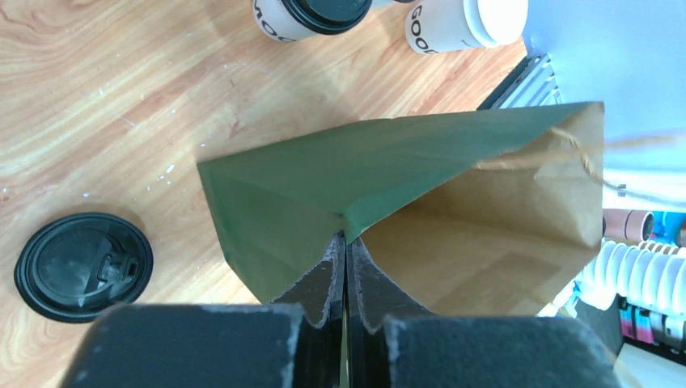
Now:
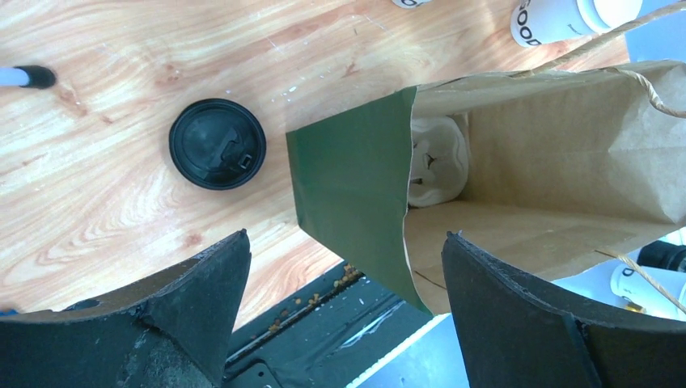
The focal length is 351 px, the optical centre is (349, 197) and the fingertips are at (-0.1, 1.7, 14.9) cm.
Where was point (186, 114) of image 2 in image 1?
[34, 243]
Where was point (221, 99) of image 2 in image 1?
[77, 213]
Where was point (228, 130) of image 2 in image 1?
[99, 242]
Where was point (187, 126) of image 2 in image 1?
[39, 257]
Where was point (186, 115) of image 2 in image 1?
[34, 244]
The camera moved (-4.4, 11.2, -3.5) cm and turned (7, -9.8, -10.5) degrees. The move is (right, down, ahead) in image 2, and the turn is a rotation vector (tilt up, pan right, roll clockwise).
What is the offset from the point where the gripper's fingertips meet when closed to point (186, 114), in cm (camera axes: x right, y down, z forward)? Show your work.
In image 1: (34, 243)
Lens distortion: small
Corrected for the turn = (34, 243) rotated by (-7, 9.8, 10.5) degrees = (119, 232)
Shift in y = 232 − 114 = 118 px
Pixels from centre = 232 − 197 = 35 px
Depth = (focal length × move down − pixels from centre × move ahead) ÷ shift = (351 × 11.2 − 35 × (-3.5)) ÷ 118 = (3931.2 − (-122.5)) ÷ 118 = 4053.7 ÷ 118 = 34.4 cm
Right of the camera ≈ -16.1 cm
Down from the camera ≈ -8.2 cm
From the fingertips = (right, down, depth) − fingertips = (-16.1, -8.2, 34.4) − (-0.1, 1.7, 14.9) = (-16.0, -9.9, 19.5) cm
Would closing now pinch that exact spot? no
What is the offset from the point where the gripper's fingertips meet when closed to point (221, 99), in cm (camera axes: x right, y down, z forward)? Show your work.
In image 1: (77, 213)
Lens distortion: small
Corrected for the turn = (77, 213) rotated by (-7, 9.8, 10.5) degrees = (159, 212)
Shift in y = 212 − 99 = 113 px
Pixels from centre = 212 − 197 = 15 px
Depth = (focal length × move down − pixels from centre × move ahead) ÷ shift = (351 × 11.2 − 15 × (-3.5)) ÷ 113 = (3931.2 − (-52.5)) ÷ 113 = 3983.7 ÷ 113 = 35.3 cm
Right of the camera = (x − centre x) × depth ÷ focal length = (221 − 349) × 35.3 ÷ 351 = -12.9 cm
Down from the camera = (y − centre y) × depth ÷ focal length = (99 − 197) × 35.3 ÷ 351 = -9.9 cm
From the fingertips = (right, down, depth) − fingertips = (-12.9, -9.9, 35.3) − (-0.1, 1.7, 14.9) = (-12.8, -11.6, 20.4) cm
Would closing now pinch that exact spot? no
